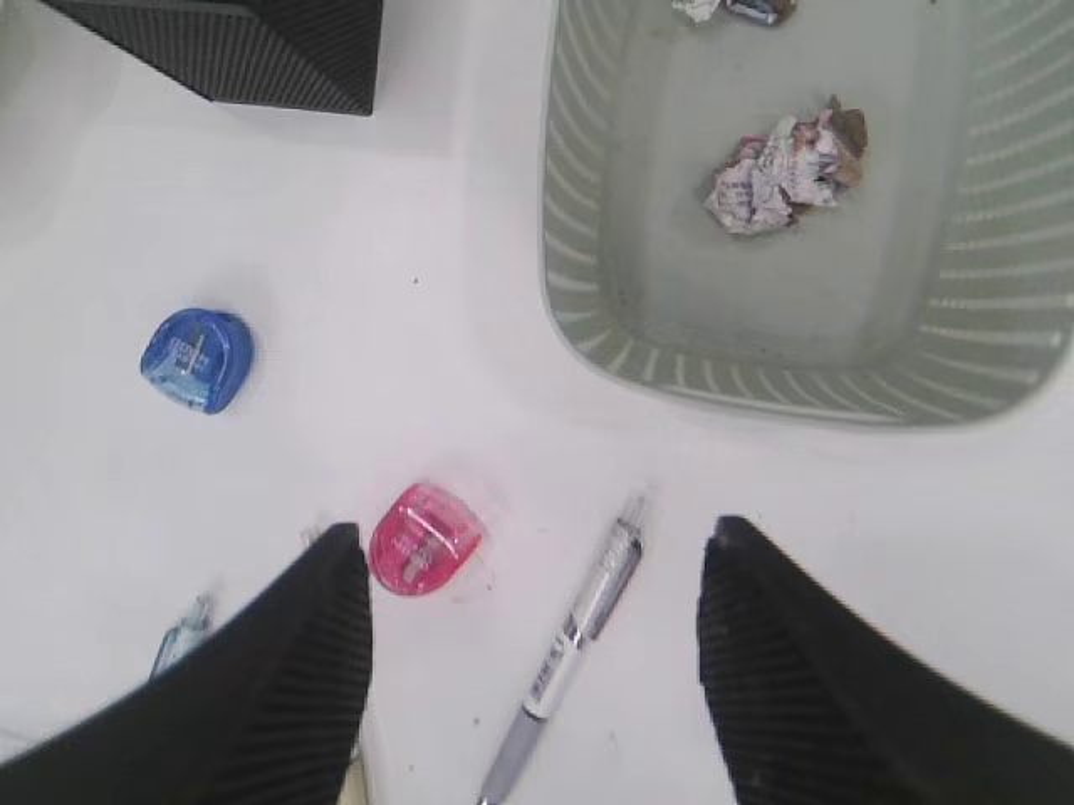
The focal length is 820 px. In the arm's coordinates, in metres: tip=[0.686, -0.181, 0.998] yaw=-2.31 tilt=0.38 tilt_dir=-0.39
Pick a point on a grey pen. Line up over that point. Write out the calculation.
Grey pen: pixel (625, 545)
Where the gripper would land: (592, 396)
Error right in the picture ≈ 0.014 m
Error up in the picture ≈ -0.057 m
Picture right, in the arm's axes = (cos(yaw), sin(yaw)) = (cos(-2.31), sin(-2.31)) = (-0.674, -0.739)
Picture up, in the arm's axes = (-sin(yaw), cos(yaw)) = (0.739, -0.674)
Move = error right × picture right + error up × picture up = 0.014 × (-0.674, -0.739) + (-0.057) × (0.739, -0.674) = (-0.052, 0.028) m
Goal = tip + move = (0.686, -0.181) + (-0.052, 0.028) = (0.634, -0.153) m
Length of the move = √((-0.052)² + 0.028²) = 0.059 m
Lined up to begin with (within 0.02 m)? 0.059 ≥ 0.02, so no
